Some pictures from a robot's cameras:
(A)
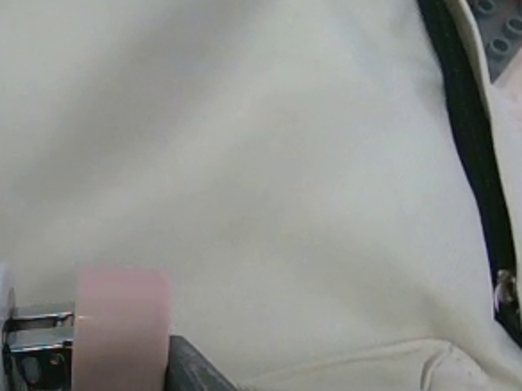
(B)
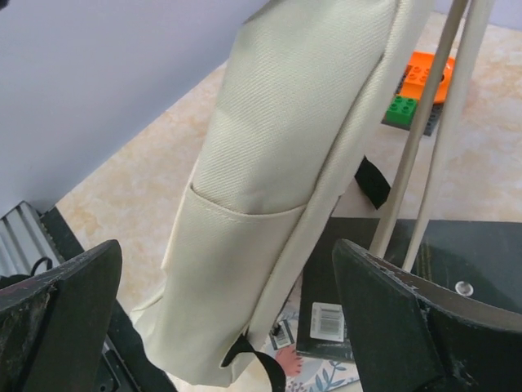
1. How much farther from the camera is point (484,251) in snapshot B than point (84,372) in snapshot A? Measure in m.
0.236
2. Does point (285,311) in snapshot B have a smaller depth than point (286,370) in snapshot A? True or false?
False.
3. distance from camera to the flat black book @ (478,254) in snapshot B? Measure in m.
0.356
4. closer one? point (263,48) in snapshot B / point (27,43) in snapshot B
point (263,48) in snapshot B
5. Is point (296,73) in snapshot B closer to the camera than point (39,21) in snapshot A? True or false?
True.
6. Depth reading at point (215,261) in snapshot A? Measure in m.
0.223
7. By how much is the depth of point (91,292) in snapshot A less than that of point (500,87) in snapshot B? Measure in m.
0.391
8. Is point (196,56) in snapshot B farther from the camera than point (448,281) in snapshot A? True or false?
True.
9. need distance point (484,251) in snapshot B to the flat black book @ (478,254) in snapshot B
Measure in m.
0.006
